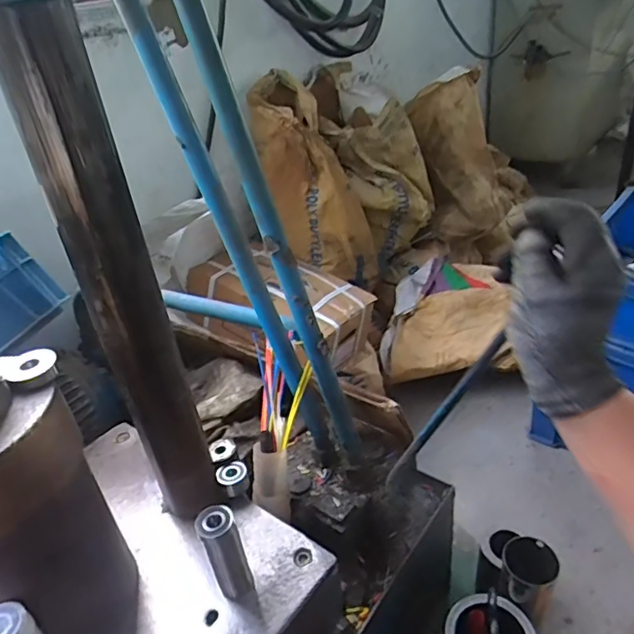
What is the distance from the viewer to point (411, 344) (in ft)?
4.563

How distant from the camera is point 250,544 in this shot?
22.95 inches

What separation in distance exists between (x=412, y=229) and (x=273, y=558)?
1.185 meters

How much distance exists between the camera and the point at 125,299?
46.7cm

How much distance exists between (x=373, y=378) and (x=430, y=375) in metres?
0.171

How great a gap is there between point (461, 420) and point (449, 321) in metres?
0.285

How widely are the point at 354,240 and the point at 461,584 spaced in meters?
0.806

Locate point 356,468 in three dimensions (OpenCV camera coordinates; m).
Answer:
(0.053, 0.204, 0.724)

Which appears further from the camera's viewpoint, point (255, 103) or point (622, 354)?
point (255, 103)

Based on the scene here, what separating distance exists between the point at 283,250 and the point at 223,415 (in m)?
0.362

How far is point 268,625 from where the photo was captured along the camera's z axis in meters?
0.508

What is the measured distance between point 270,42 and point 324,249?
20.68 inches

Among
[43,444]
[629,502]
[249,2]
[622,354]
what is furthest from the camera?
[249,2]

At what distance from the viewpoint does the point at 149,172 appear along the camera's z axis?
1.106m

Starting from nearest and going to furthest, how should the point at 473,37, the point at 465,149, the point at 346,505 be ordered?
1. the point at 346,505
2. the point at 465,149
3. the point at 473,37

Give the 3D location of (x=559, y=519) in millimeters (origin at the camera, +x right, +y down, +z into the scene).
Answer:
(487, 407, 1082)

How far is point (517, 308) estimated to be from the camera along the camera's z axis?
38.3 centimetres

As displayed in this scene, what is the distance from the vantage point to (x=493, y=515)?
3.829ft

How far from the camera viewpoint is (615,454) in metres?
0.359

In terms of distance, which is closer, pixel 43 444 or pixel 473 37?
pixel 43 444

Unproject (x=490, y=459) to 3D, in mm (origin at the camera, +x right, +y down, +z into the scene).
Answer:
(387, 318, 1203)

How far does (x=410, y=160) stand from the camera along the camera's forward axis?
1.489 metres

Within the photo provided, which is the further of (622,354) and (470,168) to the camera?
(470,168)
